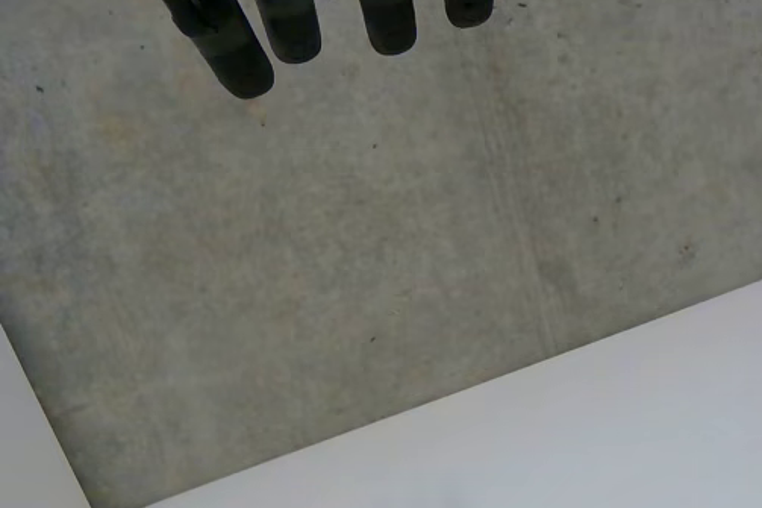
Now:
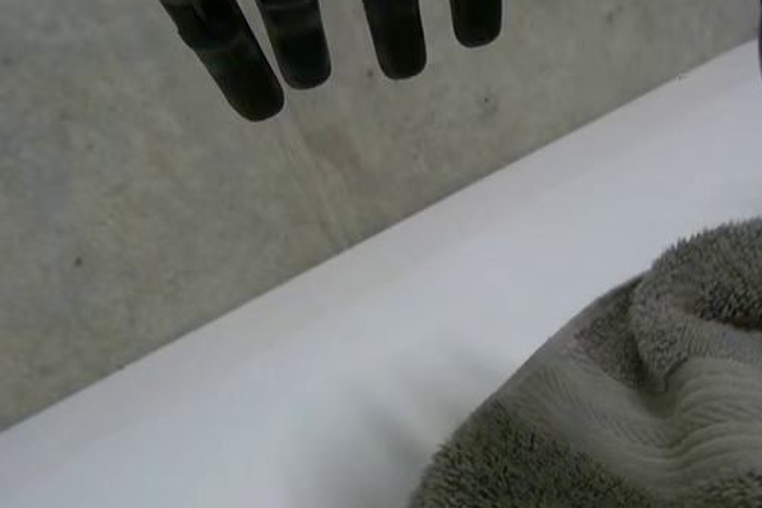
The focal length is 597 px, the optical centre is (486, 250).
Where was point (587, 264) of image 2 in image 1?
[760, 448]
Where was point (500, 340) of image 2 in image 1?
[687, 499]
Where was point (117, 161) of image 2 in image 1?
[409, 273]
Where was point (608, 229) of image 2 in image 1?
out of view
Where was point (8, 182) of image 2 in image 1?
[343, 281]
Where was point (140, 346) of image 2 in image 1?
[398, 404]
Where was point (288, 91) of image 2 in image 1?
[533, 231]
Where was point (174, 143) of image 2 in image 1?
[448, 263]
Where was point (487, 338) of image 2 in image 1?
[677, 494]
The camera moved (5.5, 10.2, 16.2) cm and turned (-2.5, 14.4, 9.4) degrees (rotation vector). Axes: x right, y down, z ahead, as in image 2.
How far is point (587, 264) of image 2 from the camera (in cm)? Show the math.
Match in image 1: (760, 448)
Lens distortion: small
With the camera's turn undone = (760, 448) rotated by (2.5, -14.4, -9.4) degrees = (616, 374)
Disparity in y = 374 - 264 = 110 px
Pixels from centre = 374 - 250 = 124 px
Depth = (focal length × move down - pixels from centre × move ahead) / disparity = (597 × 10.2 - 124 × 16.2) / 110 = (6089.4 - 2008.8) / 110 = 4080.6 / 110 = 37.1 cm
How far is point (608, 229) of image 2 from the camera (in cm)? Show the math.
Match in image 1: out of view, so can't triangulate
Depth ≈ 39.9 cm
